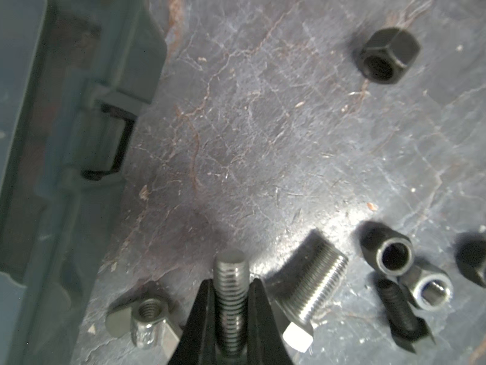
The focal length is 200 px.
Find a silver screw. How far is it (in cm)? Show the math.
Position in the image: (236, 286)
Endpoints: (216, 302), (246, 303)
Size in pixels = √((246 − 216)² + (303 − 302)²) = 30 px
Physical size ≈ 1.2 cm
Depth = focal length × physical size ÷ size in pixels = 200 × 1.2 ÷ 30 = 8.0 cm
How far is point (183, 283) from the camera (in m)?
0.12
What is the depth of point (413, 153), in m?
0.11
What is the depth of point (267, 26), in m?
0.10
